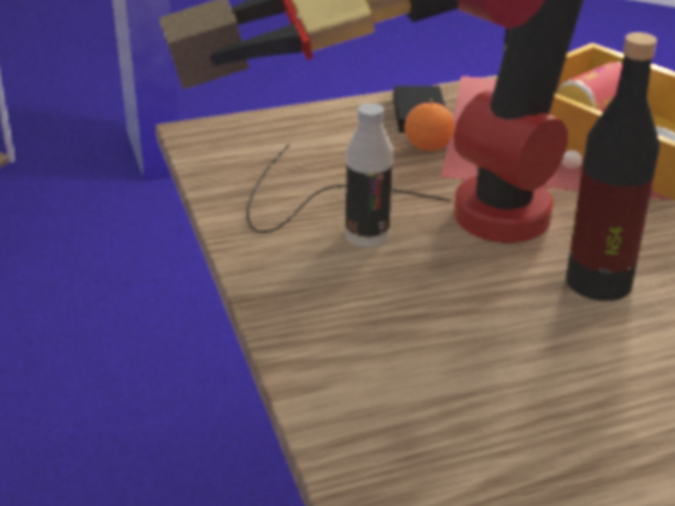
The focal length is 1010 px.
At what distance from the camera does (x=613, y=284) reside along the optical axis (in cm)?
113.6

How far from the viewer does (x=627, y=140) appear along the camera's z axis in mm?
1042

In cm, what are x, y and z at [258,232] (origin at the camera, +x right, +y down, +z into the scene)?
(-9.9, -2.6, 126.0)

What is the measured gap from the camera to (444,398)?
1014 millimetres

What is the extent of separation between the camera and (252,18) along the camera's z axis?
88.3 cm

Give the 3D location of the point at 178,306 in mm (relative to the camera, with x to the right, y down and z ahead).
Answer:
(-342, 115, 2177)

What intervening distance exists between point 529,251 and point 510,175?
10.3cm

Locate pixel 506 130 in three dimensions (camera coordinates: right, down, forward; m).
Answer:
(0.198, -0.144, 1.181)

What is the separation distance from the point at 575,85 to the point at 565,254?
1.124 ft

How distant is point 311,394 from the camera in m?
1.017

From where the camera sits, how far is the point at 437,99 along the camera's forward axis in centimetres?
152.9

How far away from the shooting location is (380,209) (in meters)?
1.209

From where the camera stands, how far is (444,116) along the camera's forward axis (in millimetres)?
1404

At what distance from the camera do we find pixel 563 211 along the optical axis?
1.308m

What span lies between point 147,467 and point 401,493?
978 millimetres
